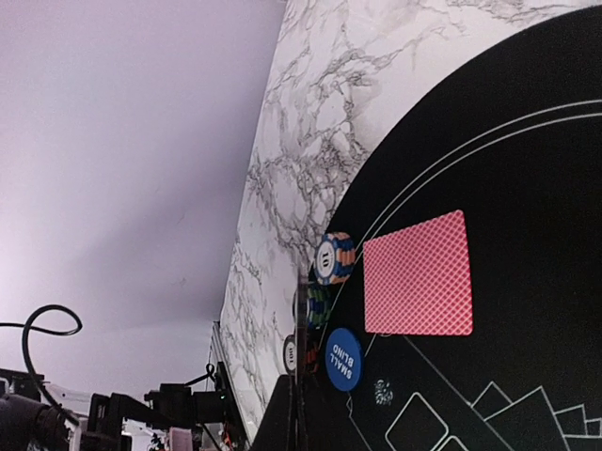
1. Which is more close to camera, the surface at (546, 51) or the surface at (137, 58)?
The surface at (546, 51)
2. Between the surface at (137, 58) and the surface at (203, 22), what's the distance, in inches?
5.3 inches
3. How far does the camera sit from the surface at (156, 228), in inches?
23.6 inches
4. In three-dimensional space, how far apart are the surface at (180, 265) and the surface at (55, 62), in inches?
18.9 inches
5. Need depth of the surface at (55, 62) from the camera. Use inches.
16.8 inches
